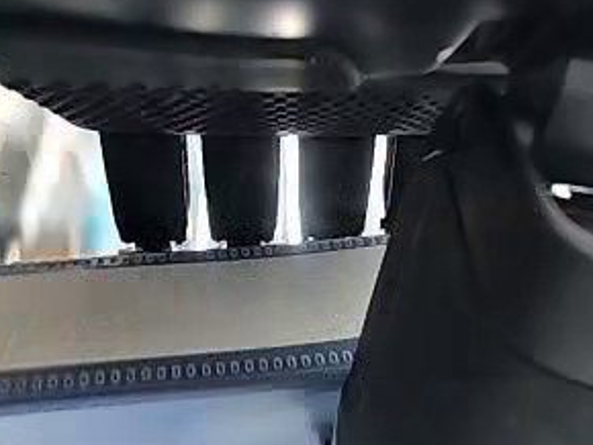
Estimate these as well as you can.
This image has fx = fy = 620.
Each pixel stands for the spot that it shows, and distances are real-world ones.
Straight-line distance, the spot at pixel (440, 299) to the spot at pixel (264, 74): 29 millimetres.
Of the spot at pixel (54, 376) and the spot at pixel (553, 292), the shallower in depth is the spot at pixel (553, 292).
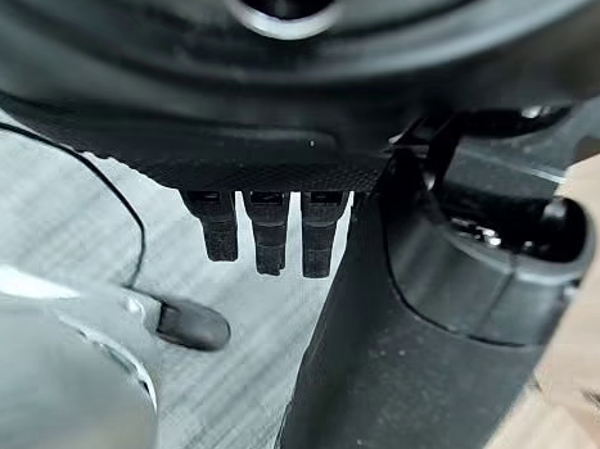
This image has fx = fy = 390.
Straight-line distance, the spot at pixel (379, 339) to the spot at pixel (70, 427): 168 millimetres.
